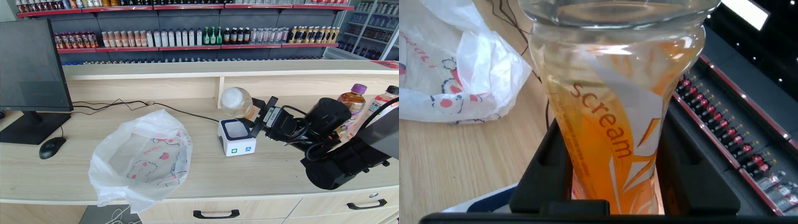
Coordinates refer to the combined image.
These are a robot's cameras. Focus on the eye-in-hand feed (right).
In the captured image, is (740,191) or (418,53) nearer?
(418,53)

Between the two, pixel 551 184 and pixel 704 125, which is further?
pixel 704 125

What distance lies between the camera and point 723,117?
71.82 inches

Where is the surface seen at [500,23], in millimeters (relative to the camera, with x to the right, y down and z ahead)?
(-286, -265, 587)

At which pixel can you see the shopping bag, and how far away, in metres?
[455,68], 0.312 metres

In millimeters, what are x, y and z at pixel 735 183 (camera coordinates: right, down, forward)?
(1096, 550, 1596)

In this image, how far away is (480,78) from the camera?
1.032ft

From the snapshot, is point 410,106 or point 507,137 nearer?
point 410,106

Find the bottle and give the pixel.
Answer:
(616,93)

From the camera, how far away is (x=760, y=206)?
151.8cm

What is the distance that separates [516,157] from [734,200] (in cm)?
28.2

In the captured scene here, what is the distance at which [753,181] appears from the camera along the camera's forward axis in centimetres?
156.8

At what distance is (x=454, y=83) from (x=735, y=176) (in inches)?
76.19

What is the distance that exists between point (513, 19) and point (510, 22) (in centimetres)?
6.2

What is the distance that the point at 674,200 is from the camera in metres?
0.08

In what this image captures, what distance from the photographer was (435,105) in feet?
0.67

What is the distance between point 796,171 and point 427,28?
2.31 meters

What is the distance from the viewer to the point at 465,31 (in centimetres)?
36.1

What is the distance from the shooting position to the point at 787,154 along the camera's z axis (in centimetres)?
164.0
